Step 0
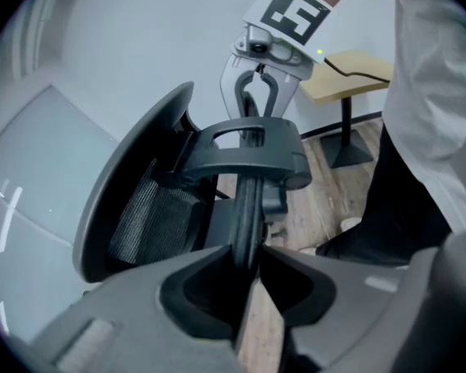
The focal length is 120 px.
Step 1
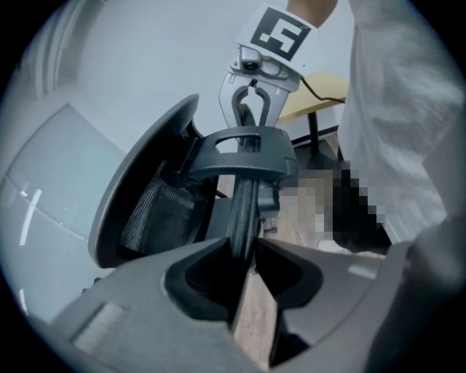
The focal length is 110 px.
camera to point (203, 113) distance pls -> 100.4 centimeters.
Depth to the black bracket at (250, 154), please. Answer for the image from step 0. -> Estimated at 10.2 centimeters.
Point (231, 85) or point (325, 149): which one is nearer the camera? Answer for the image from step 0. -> Point (231, 85) is closer.
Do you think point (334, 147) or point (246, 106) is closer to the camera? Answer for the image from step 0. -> That would be point (246, 106).
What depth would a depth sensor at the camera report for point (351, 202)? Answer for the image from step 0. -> I'd estimate 73.8 centimeters.
